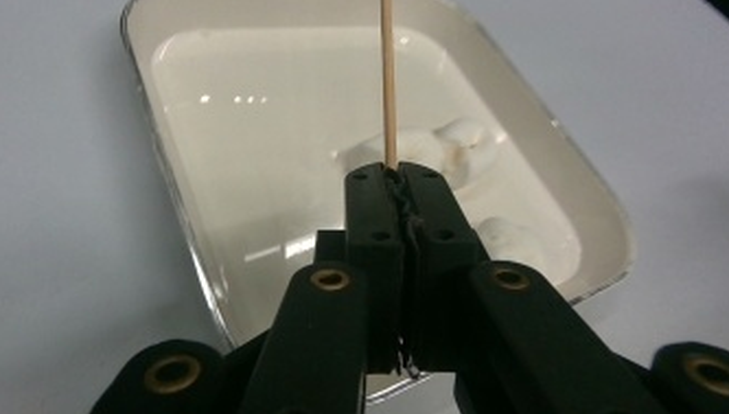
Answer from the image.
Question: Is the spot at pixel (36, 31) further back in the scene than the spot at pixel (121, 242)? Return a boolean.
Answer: true

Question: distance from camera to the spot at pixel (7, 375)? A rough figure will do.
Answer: 10 cm

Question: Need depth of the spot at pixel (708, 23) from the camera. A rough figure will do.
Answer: 38 cm

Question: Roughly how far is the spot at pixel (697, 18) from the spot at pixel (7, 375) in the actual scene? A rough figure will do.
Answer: 48 cm

